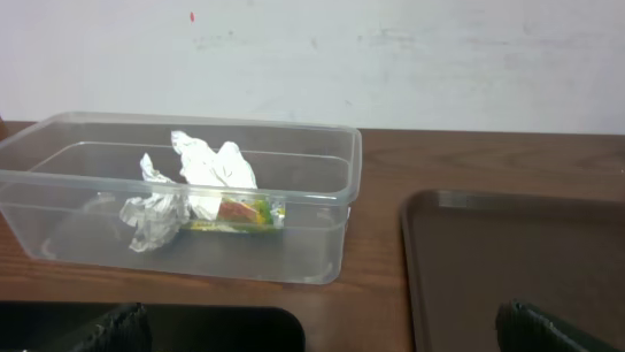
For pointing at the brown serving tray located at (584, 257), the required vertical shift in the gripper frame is down.
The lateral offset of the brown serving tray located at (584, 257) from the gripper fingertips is 25.4 cm to the right.
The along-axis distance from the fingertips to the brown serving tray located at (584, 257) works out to 22.3 cm.
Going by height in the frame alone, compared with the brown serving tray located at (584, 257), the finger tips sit lower.
